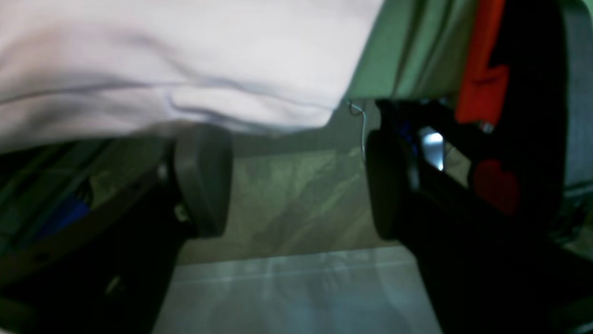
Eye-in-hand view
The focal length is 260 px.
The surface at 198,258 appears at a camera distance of 126.9cm.
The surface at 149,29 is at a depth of 7.5cm.
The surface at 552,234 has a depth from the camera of 7.9cm.
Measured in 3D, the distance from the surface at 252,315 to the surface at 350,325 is 44.9cm.
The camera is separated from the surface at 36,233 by 25.7cm.
